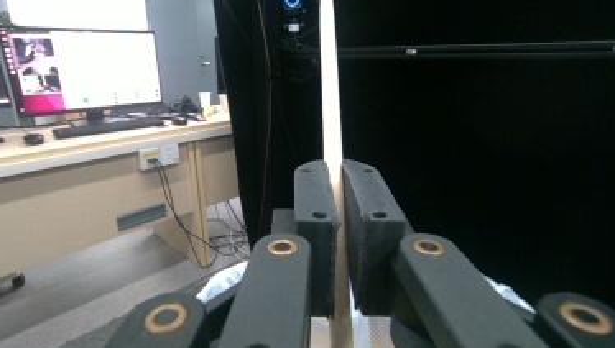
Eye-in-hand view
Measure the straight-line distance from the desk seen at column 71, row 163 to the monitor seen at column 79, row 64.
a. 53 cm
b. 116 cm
a
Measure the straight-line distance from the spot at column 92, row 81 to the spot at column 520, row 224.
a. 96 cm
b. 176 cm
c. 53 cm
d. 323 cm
b
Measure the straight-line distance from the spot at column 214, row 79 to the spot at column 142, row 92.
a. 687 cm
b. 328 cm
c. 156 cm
b
